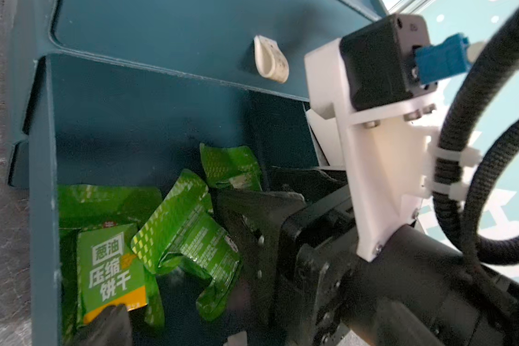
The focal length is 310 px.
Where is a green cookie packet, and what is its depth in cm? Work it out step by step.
Position in the image: (183, 239)
Opposite edges: (156, 209), (236, 278)
Apparent size = sqrt((236 - 156)^2 + (278 - 209)^2) = 106 px
Actual size ≈ 6.8 cm
Distance = focal length * actual size / apparent size = 310 * 6.8 / 106 = 19.9 cm
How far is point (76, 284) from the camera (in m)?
0.153
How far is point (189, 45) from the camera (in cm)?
14.1
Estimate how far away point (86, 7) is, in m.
0.110
